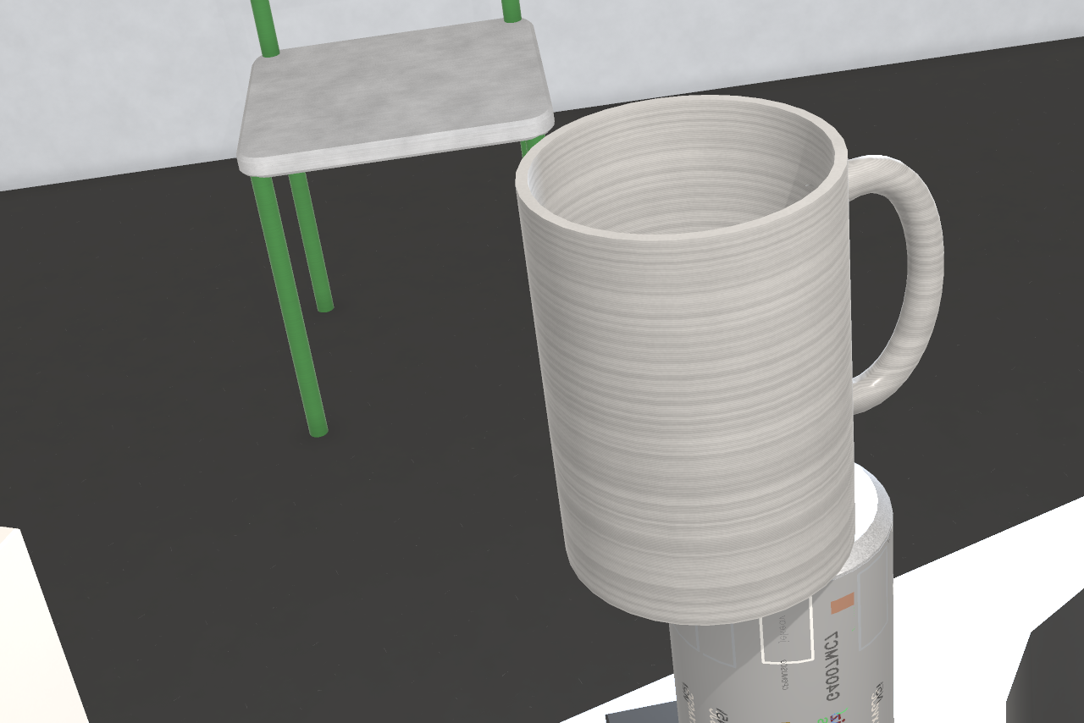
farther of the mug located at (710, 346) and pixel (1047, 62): pixel (1047, 62)
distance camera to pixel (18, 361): 2.78 meters
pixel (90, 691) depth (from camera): 2.05 meters
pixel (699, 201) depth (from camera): 0.45 meters
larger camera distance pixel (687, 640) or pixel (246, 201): pixel (246, 201)
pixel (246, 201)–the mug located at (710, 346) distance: 2.91 meters
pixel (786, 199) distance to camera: 0.43 meters
